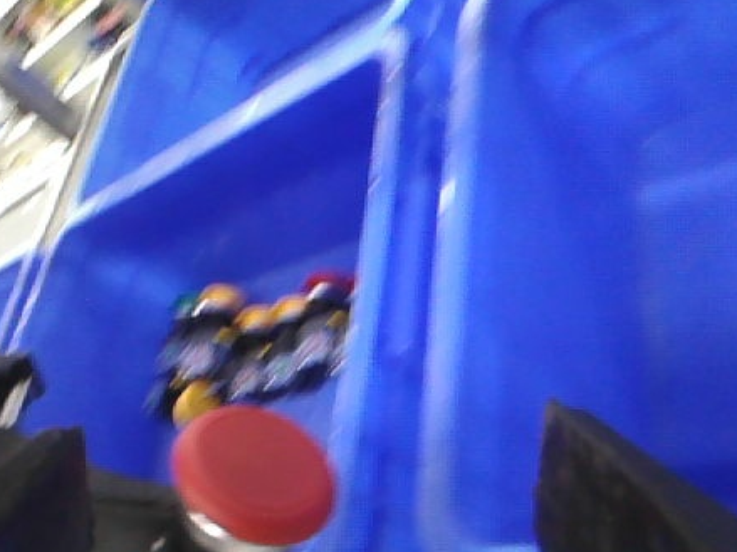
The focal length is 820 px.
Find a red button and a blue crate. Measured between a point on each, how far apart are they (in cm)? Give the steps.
Red button: pixel (250, 468), depth ≈ 18.4 cm
Blue crate: pixel (638, 254), depth ≈ 48.0 cm
Difference in the image plane ≈ 21.3 cm
Depth difference = 48.0 - 18.4 = 29.6 cm
Straight-line distance = √(difference in the image plane² + depth difference²) = √(21.3² + 29.6²) = 36.5 cm
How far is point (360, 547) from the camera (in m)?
0.349
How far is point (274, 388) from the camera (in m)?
0.651
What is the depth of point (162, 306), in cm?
81.6
